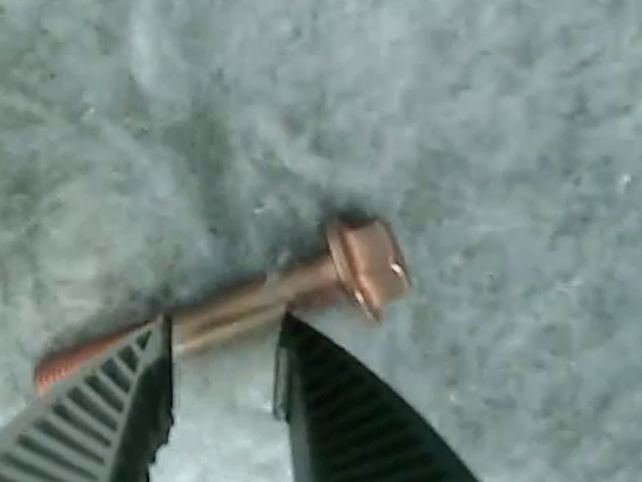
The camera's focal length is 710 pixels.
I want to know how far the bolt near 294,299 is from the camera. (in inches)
5.6
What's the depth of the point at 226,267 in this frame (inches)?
5.4
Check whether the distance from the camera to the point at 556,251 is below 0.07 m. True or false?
False
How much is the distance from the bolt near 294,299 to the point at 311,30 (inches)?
2.0
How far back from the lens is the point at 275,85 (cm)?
12.7
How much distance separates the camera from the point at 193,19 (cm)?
12.0
